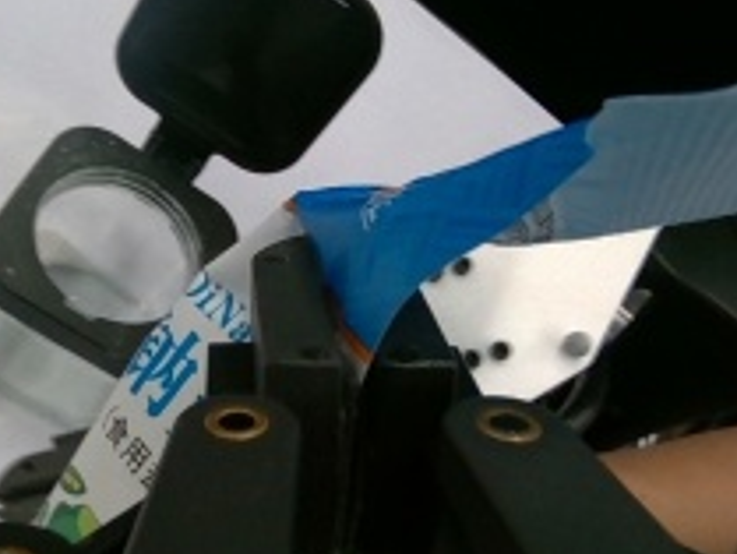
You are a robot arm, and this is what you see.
Seen from the camera, the spot at (509, 26) lies at a depth of 935 mm.
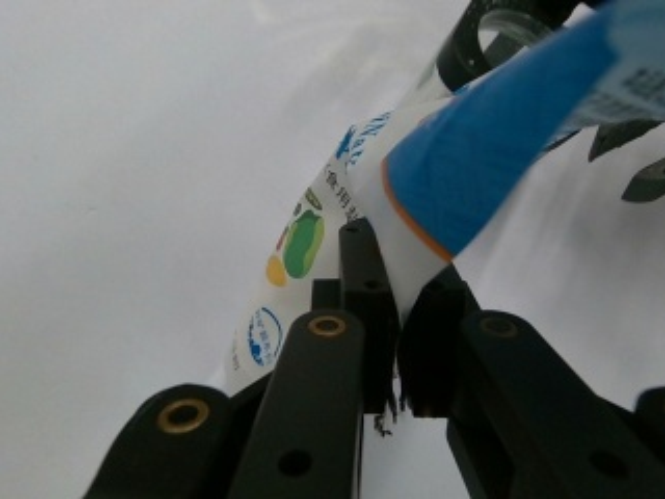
Seen from the camera, the spot at (391, 86) lies at a depth of 288 mm.
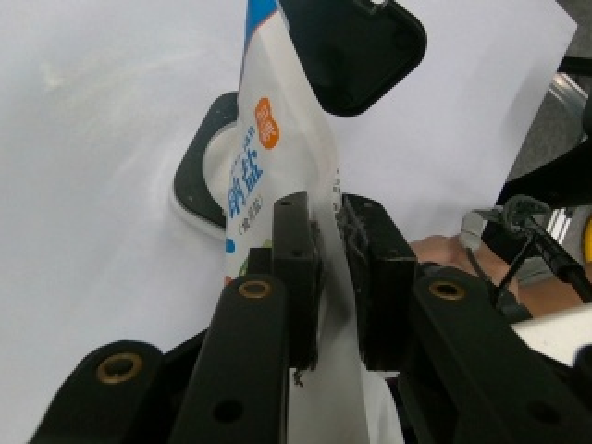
Seen from the camera, the shared white-and-blue printed plastic pouch seen at (276, 176) lies at a depth of 122 mm.
